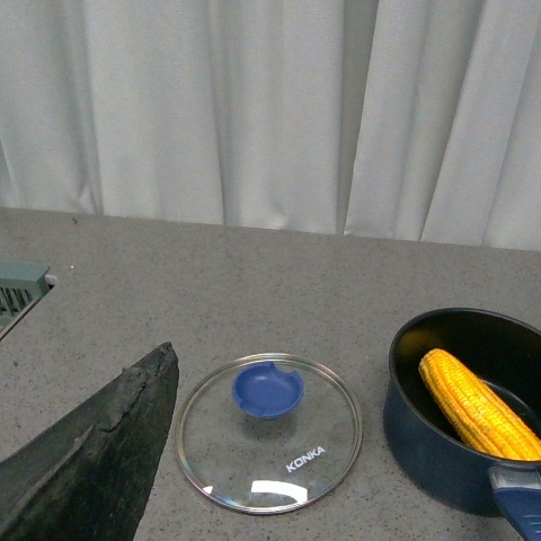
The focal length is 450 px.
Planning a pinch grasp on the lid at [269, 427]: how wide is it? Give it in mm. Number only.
166
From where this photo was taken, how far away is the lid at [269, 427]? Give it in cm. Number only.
41.0
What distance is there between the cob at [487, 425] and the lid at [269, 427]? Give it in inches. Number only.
7.4
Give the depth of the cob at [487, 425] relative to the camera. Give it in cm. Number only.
35.8
